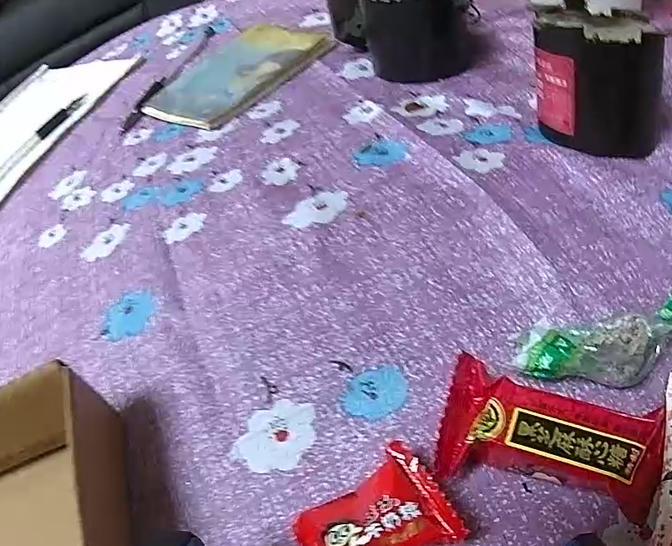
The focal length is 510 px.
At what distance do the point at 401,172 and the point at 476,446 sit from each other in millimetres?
125

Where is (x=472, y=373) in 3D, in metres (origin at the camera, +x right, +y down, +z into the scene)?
(0.036, 0.026, 0.129)

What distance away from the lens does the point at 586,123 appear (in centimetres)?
18.7

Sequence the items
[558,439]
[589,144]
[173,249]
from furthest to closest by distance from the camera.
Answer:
[173,249] > [589,144] > [558,439]

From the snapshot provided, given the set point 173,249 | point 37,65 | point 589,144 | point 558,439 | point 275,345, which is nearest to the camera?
point 558,439

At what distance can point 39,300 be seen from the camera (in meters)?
0.222

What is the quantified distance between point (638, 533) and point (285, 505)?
0.100m

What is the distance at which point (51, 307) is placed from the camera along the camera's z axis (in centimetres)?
21.5

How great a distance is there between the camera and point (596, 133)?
18.8 cm

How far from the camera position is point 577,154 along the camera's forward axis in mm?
196

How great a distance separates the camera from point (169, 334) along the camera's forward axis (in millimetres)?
183

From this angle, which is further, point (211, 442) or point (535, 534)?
point (211, 442)

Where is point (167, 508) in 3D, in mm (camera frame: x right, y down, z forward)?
(-54, 69, 139)

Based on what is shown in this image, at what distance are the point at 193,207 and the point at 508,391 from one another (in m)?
0.168

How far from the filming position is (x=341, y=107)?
10.29 inches

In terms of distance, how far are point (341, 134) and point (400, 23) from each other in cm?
6.9

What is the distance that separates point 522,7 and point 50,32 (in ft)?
3.769

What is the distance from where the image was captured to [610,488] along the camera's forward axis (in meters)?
0.105

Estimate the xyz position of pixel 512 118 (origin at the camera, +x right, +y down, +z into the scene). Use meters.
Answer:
(0.079, -0.076, 0.223)

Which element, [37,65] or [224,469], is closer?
[224,469]

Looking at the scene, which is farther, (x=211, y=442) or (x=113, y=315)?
(x=113, y=315)

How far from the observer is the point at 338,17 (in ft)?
1.006

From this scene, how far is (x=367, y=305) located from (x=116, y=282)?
115 millimetres
